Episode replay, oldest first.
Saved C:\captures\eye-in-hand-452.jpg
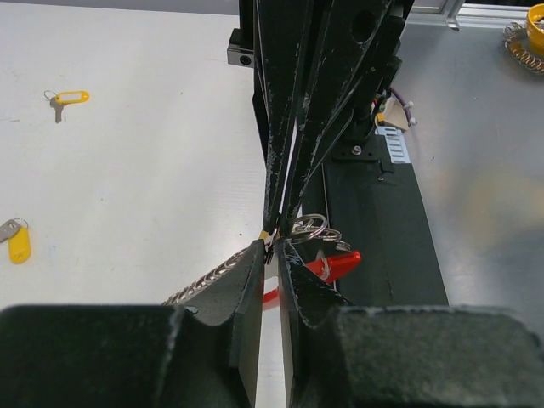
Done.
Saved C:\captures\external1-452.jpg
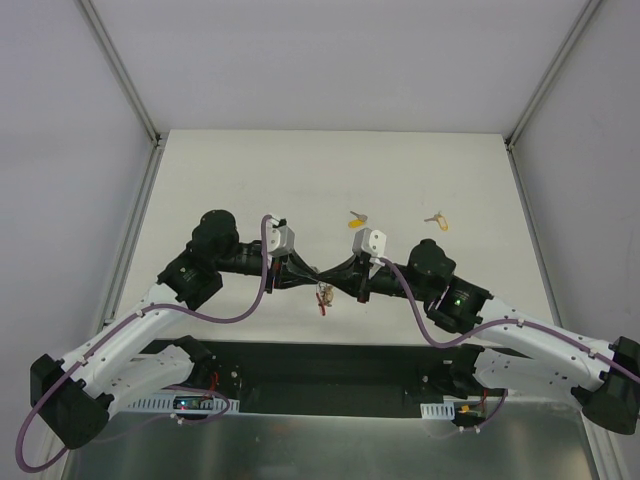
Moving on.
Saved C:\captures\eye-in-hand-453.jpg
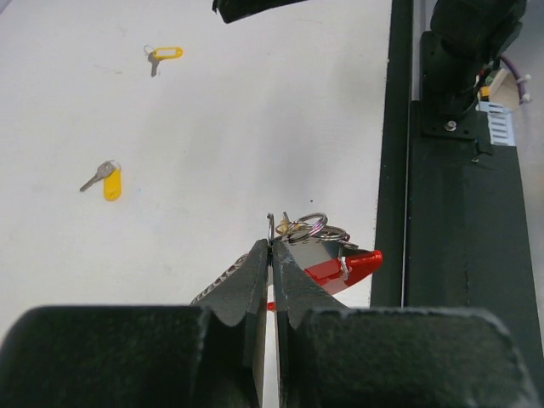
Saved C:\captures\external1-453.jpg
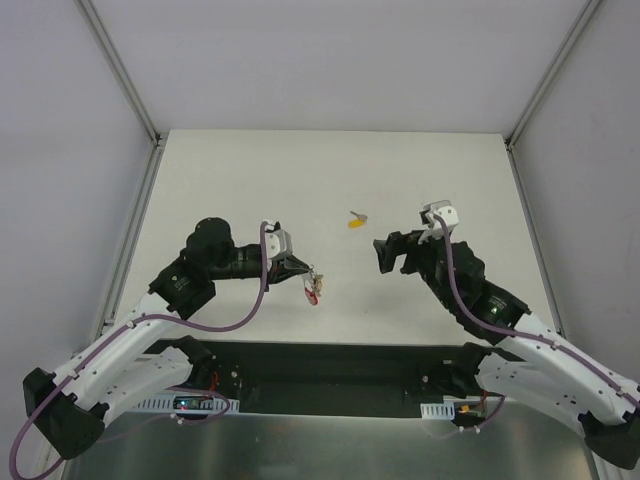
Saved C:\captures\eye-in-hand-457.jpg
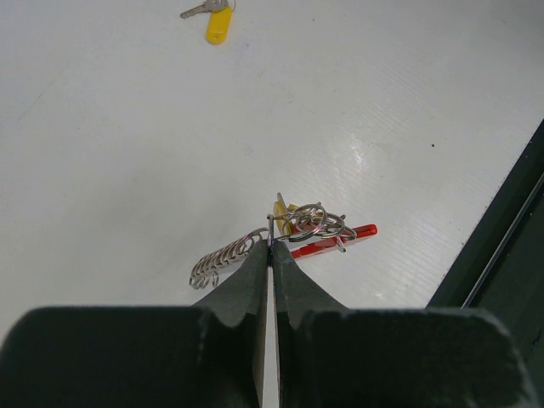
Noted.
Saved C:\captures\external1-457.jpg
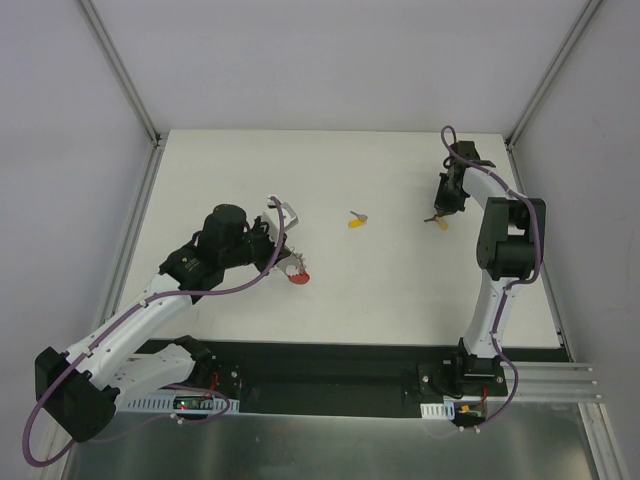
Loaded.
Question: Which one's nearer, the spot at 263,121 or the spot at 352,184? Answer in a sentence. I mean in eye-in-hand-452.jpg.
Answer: It's the spot at 263,121.

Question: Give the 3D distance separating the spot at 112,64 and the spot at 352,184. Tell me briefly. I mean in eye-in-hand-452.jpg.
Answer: Approximately 439 mm.

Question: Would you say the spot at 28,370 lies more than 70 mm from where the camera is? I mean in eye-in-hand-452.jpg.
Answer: no

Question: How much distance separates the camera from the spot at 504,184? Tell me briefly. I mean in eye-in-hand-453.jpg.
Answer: Somewhere near 398 mm.

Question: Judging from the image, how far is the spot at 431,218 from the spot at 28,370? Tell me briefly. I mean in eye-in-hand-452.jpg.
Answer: Around 476 mm.

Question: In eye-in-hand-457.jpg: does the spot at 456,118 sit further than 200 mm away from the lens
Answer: yes

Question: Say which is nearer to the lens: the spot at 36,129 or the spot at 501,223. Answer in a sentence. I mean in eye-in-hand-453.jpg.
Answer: The spot at 501,223 is in front.

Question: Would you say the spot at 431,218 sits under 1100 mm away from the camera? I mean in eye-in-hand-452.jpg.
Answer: yes

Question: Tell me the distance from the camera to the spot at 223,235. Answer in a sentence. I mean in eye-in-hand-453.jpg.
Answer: It's about 396 mm away.

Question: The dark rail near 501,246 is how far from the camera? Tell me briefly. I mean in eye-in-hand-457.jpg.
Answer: Roughly 326 mm from the viewpoint.

